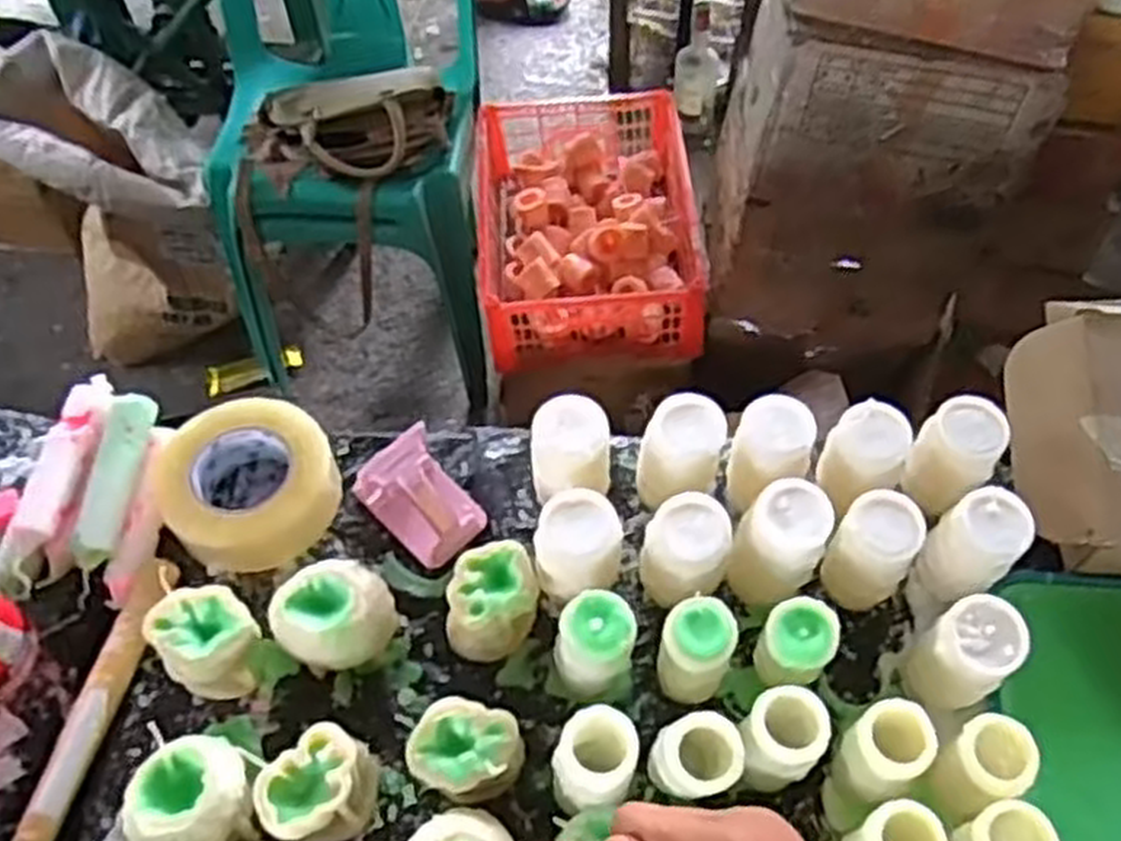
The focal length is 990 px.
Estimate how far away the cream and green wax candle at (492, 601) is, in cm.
75.6
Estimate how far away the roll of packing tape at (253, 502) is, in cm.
81.0
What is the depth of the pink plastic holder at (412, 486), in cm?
79.2
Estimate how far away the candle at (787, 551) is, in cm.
76.9
